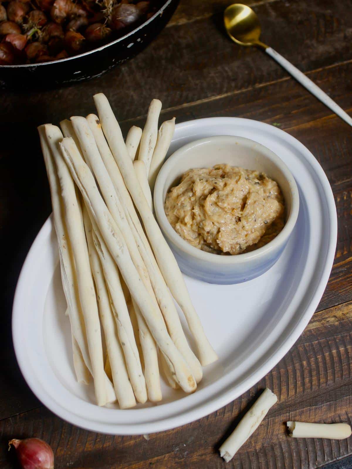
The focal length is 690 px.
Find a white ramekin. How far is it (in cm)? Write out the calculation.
Position in the image: (233, 158)
Edge pixels: (224, 135), (227, 283)
Size in the image = sqrt((227 - 224)^2 + (283 - 135)^2) = 148 px
Real size: about 9.3 cm
Depth = focal length * real size / size in the image = 690 * 9.3 / 148 = 43.4 cm
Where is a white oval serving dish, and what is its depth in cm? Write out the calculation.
Position in the image: (214, 304)
Edge pixels: (35, 394), (336, 220)
Size in the image = sqrt((336 - 35)^2 + (394 - 220)^2) = 348 px
Real size: about 21.8 cm
Depth = focal length * real size / size in the image = 690 * 21.8 / 348 = 43.2 cm
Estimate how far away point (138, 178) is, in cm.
43.4
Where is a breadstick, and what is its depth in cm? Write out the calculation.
Position in the image: (79, 265)
Edge pixels: (54, 126), (105, 403)
Size in the image = sqrt((105 - 54)^2 + (403 - 126)^2) = 282 px
Real size: about 16.8 cm
Depth = focal length * real size / size in the image = 690 * 16.8 / 282 = 41.1 cm
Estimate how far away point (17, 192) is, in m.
0.512
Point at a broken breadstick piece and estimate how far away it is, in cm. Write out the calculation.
Position in the image: (248, 424)
Edge pixels: (222, 457), (272, 392)
Size in the image = sqrt((272 - 222)^2 + (457 - 392)^2) = 82 px
Real size: about 5.2 cm
Depth = focal length * real size / size in the image = 690 * 5.2 / 82 = 43.8 cm
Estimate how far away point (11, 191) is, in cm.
51.3
